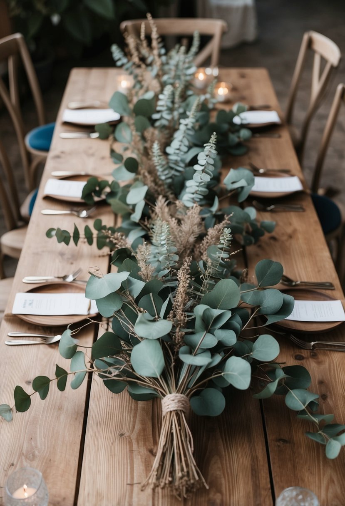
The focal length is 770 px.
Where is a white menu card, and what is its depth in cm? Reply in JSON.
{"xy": [53, 304], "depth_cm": 199.7}
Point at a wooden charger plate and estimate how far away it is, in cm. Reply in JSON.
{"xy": [55, 318], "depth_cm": 196.2}
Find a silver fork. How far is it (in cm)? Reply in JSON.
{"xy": [52, 278], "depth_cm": 206.8}
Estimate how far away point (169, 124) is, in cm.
245.3
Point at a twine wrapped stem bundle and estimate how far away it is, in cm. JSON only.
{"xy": [175, 451], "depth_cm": 159.7}
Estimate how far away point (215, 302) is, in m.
1.73
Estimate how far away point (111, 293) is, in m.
1.74
